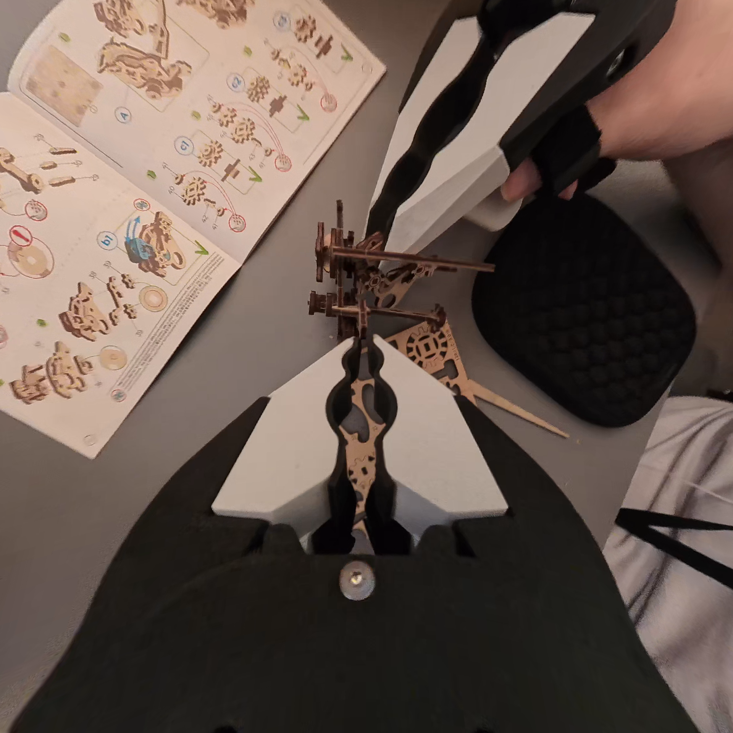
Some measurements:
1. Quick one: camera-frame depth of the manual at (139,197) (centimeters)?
Approximately 17.7 centimeters.
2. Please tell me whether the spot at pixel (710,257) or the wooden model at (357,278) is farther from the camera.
The farther one is the spot at pixel (710,257).
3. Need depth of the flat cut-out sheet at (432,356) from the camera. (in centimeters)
It's about 22.0 centimeters away.
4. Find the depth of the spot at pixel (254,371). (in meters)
The camera is 0.203 meters from the spot at pixel (254,371).
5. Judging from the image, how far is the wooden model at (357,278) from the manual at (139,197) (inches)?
Estimated: 5.5 inches.
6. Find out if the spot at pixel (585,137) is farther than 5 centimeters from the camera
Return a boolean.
true
